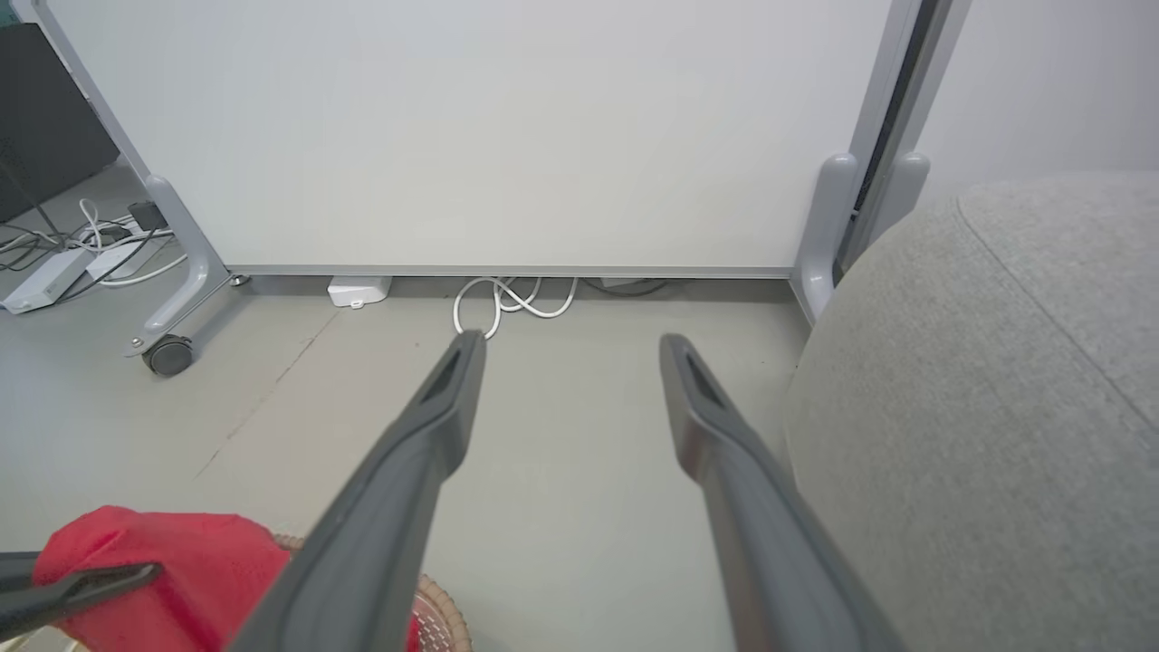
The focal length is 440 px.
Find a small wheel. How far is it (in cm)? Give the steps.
Position in the image: (167, 359)
Edge pixels: (152, 371), (189, 339)
Span in pixels = √((189 − 152)² + (371 − 339)²) = 49 px
Actual span ≈ 6.8 cm
Distance = focal length × actual span ÷ span in pixels = 440 × 6.8 ÷ 49 = 61.1 cm
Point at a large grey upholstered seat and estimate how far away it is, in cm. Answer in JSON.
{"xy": [972, 406], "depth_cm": 17.6}
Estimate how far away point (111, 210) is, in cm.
127.4
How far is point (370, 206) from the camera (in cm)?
63.0
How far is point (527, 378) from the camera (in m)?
0.606
